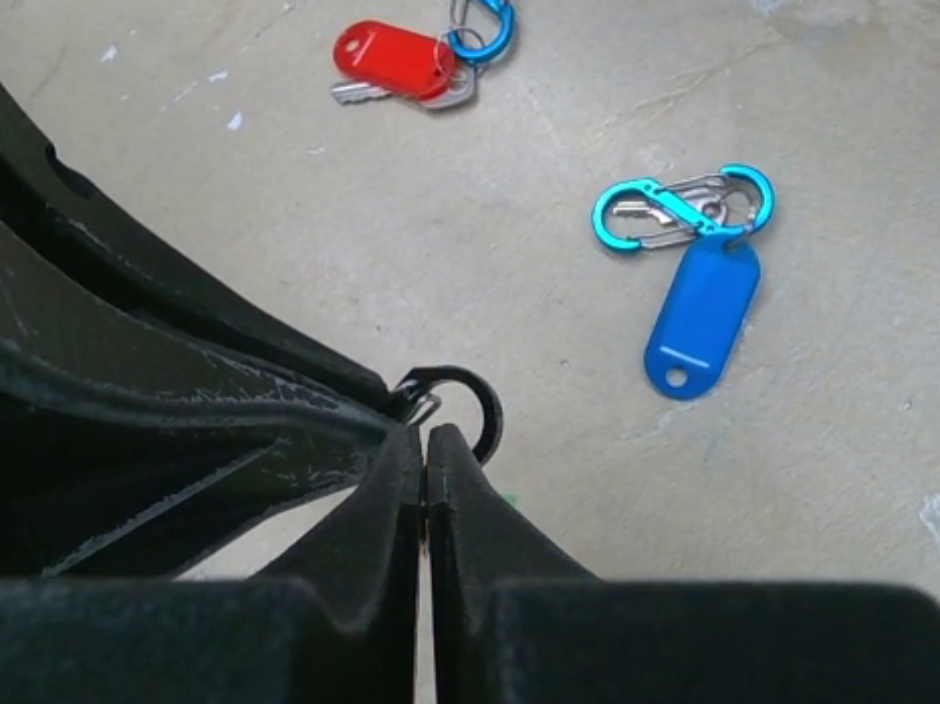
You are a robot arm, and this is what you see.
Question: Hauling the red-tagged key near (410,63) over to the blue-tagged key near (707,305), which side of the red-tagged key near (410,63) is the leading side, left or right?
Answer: right

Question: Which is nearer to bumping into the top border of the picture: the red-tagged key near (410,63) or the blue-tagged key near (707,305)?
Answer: the red-tagged key

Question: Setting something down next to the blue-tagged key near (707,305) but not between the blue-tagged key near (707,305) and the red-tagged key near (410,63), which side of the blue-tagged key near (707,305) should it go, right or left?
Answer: right

